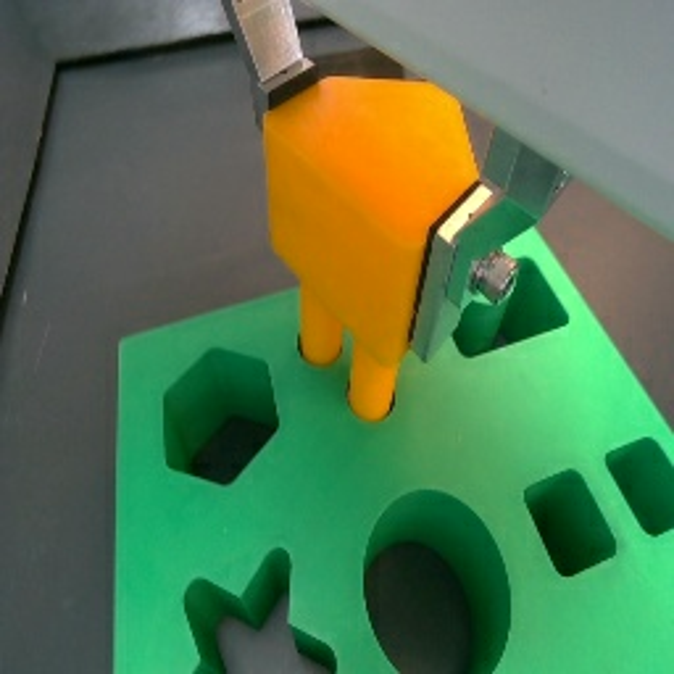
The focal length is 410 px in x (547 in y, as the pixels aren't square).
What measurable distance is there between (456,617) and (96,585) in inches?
6.72

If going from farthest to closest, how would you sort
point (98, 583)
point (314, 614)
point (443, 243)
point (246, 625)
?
1. point (98, 583)
2. point (246, 625)
3. point (314, 614)
4. point (443, 243)

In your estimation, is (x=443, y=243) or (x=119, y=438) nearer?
(x=443, y=243)

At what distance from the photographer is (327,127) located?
0.439 feet

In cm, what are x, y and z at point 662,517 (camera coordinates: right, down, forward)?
(14.4, 5.8, 17.7)

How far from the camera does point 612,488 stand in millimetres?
167

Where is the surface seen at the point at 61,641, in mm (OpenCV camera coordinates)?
(-121, 102, 185)

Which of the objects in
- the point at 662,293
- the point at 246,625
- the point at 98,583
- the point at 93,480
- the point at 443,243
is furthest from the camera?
the point at 662,293

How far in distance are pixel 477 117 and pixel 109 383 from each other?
0.351 metres

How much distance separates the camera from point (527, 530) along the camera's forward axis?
159mm

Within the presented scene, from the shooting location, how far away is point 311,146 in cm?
13.0

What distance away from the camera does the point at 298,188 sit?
13.8cm

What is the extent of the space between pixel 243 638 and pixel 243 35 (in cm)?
17.1

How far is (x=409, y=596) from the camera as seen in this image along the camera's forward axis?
0.192 metres

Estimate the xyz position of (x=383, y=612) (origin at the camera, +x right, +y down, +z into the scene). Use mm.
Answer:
(25, 95, 190)

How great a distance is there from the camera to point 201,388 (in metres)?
0.206

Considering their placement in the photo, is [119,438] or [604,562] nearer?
[604,562]

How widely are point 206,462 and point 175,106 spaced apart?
0.936 feet

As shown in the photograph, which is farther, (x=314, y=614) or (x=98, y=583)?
(x=98, y=583)

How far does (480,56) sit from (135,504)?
0.535 ft

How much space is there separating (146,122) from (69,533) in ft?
0.929

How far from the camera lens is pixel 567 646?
0.141 metres

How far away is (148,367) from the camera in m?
0.193
